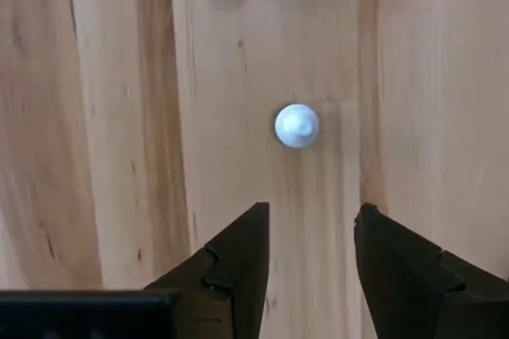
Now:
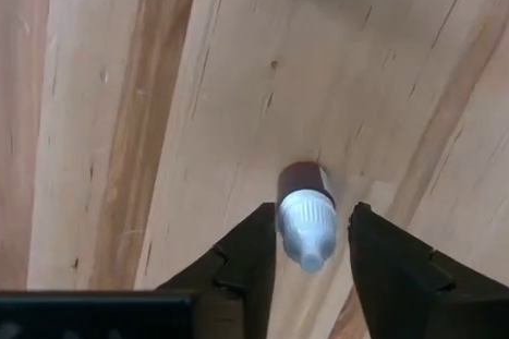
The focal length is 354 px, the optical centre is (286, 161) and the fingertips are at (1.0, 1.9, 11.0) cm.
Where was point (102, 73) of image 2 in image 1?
[125, 91]
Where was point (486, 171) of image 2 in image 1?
[413, 68]
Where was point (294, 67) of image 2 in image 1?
[254, 41]
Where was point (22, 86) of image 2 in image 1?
[71, 119]
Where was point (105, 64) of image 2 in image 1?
[125, 83]
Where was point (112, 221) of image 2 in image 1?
[160, 209]
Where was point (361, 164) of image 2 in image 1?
[325, 93]
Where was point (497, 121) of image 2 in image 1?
[403, 30]
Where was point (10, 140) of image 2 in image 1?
[69, 165]
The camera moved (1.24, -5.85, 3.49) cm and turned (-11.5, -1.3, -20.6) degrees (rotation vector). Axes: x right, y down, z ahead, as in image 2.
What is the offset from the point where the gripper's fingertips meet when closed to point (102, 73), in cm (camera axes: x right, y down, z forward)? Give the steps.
Same point in image 1: (125, 91)
Lens distortion: small
Corrected for the turn = (125, 91) rotated by (11.5, 1.3, 20.6) degrees = (173, -41)
Parallax in y = -41 - 73 = -114 px
Pixels from centre = -41 - 161 = -202 px
Depth = (focal length * move down - pixels from centre * move ahead) / parallax = (354 * (-5.85) - (-202) * 3.49) / (-114) = (-2070.9 - (-704.98)) / (-114) = -1365.92 / (-114) = 12.0 cm
Right of the camera = (x - centre x) * depth / focal length = (102 - 286) * 12.0 / 354 = -6.2 cm
Down from the camera = (y - centre y) * depth / focal length = (73 - 161) * 12.0 / 354 = -3.0 cm
From the fingertips = (right, down, depth) - fingertips = (-6.2, -3.0, 12.0) - (1.0, 1.9, 11.0) = (-7.2, -4.9, 1.0) cm
Is that point where the fingertips would close? no
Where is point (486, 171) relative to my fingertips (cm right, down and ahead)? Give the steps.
Same point in image 1: (413, 68)
Lens distortion: small
Corrected for the turn = (413, 68) rotated by (11.5, 1.3, 20.6) degrees = (470, 45)
Parallax in y = 45 - 171 = -126 px
Pixels from centre = 45 - 161 = -116 px
Depth = (focal length * move down - pixels from centre * move ahead) / parallax = (354 * (-5.85) - (-116) * 3.49) / (-126) = (-2070.9 - (-404.84)) / (-126) = -1666.06 / (-126) = 13.2 cm
Right of the camera = (x - centre x) * depth / focal length = (486 - 286) * 13.2 / 354 = 7.5 cm
Down from the camera = (y - centre y) * depth / focal length = (171 - 161) * 13.2 / 354 = 0.4 cm
From the fingertips = (right, down, depth) - fingertips = (7.5, 0.4, 13.2) - (1.0, 1.9, 11.0) = (6.5, -1.5, 2.2) cm
Is that point where the fingertips would close? no
